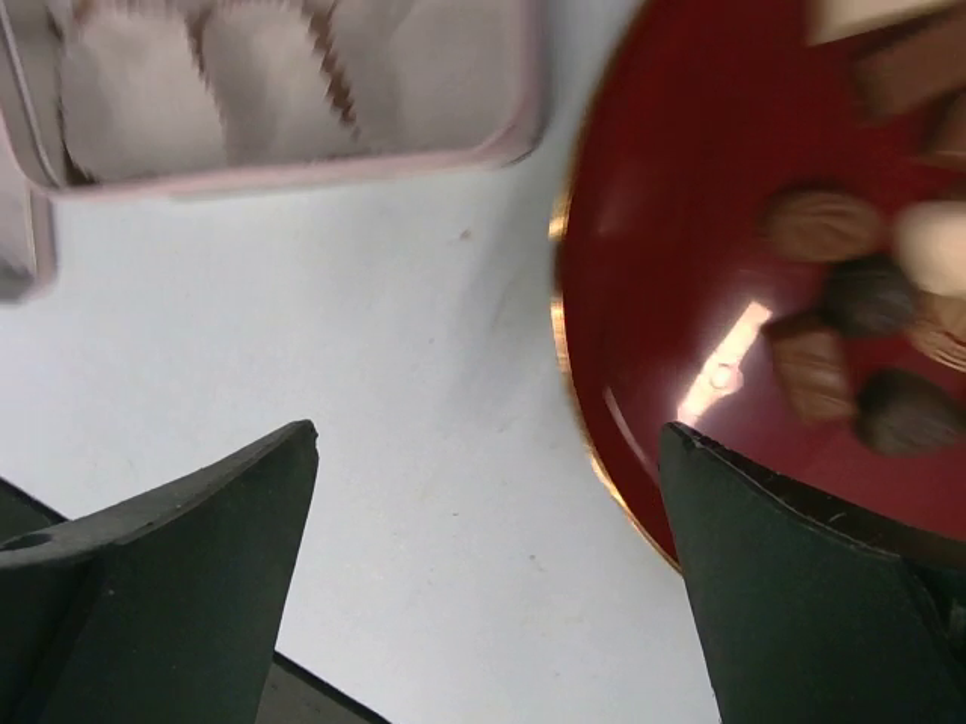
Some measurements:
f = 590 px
Determine the physical width of the chocolate.
0.9 inches
How distant is the red plate near (x=679, y=227) from the chocolate near (x=823, y=225)?
(A) 6.3 inches
(B) 1.8 inches
(C) 1.0 inches
(D) 3.4 inches
(B) 1.8 inches
